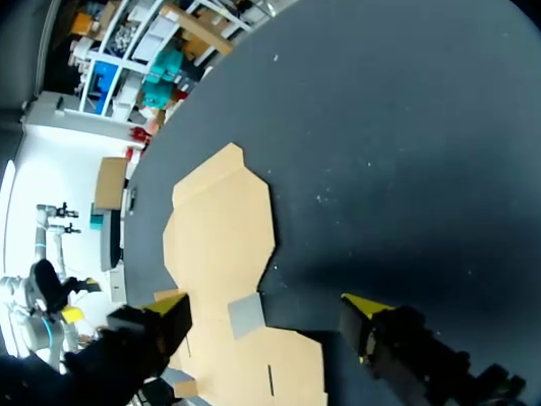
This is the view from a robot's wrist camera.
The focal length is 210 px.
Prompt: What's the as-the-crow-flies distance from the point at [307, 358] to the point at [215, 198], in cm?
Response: 22

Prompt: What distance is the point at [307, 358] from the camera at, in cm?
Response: 15

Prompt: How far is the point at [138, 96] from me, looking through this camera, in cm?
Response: 219

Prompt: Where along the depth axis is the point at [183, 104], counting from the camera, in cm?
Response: 44

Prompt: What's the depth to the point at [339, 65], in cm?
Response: 18

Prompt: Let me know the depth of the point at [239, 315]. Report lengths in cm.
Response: 18

